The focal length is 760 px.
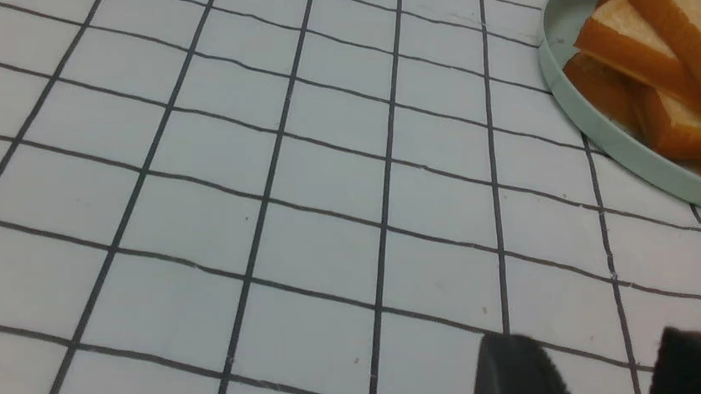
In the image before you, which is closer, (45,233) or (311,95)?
(45,233)

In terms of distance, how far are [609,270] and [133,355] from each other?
0.611ft

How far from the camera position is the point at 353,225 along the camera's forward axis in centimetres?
28.9

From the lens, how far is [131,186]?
273 millimetres

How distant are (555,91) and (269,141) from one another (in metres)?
0.15

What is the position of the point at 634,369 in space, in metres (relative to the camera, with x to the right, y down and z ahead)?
(0.100, 0.061, 0.275)

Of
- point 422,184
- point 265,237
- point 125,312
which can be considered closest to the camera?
point 125,312

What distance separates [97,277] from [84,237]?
1.7 cm

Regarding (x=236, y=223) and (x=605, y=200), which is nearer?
(x=236, y=223)

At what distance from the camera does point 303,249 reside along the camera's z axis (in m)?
0.27

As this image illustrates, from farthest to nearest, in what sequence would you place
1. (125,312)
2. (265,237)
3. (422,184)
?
(422,184)
(265,237)
(125,312)

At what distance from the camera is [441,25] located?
1.338 ft

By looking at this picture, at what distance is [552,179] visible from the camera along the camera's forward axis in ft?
1.11

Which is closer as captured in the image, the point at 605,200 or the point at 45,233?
the point at 45,233

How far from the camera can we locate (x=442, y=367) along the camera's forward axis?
0.829 ft

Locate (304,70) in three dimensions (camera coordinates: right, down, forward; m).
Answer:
(-0.021, -0.058, 0.350)

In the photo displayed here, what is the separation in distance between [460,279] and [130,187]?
0.12m

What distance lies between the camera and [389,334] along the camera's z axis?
10.17 inches

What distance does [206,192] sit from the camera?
28.1 centimetres

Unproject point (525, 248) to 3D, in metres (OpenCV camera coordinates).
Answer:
(0.068, 0.020, 0.303)

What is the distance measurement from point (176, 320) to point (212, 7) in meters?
0.18

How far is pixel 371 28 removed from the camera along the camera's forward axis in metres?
0.39

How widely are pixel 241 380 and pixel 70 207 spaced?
0.09 meters
